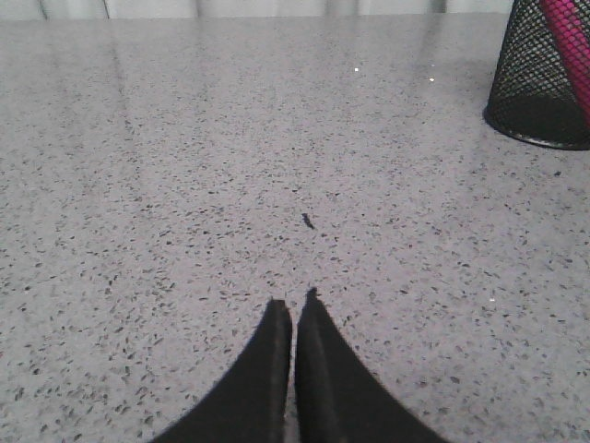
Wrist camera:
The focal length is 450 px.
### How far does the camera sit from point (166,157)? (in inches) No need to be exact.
Point (166,157) sits about 11 in away.

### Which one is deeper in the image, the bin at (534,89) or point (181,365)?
Probably the bin at (534,89).

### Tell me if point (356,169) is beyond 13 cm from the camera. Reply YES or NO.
YES

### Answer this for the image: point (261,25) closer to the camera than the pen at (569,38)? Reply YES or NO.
NO

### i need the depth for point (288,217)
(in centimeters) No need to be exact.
Approximately 22 cm.

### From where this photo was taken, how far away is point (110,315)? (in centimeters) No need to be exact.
Roughly 17 cm.

